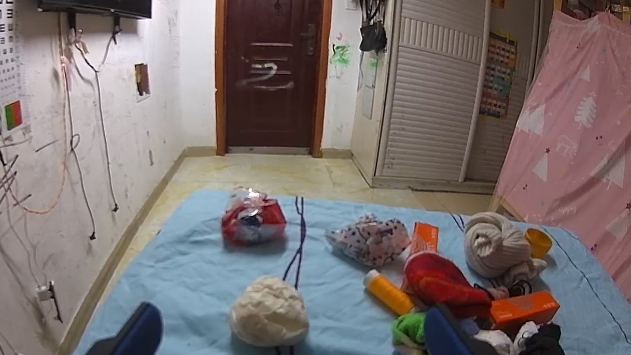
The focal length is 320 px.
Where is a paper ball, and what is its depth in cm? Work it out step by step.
Pixel: (268, 314)
Edges: (229, 315), (304, 308)
Apparent span = sqrt((304 - 229)^2 + (315 - 308)^2) = 75 px
Actual span ≈ 4.8 cm
Distance from the camera = focal length * actual span / apparent span = 320 * 4.8 / 75 = 20.5 cm
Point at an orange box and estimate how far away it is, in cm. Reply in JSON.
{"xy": [539, 307], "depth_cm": 20.7}
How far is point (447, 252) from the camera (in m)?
0.315
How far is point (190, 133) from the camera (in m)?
2.580
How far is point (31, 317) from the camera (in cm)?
70.2
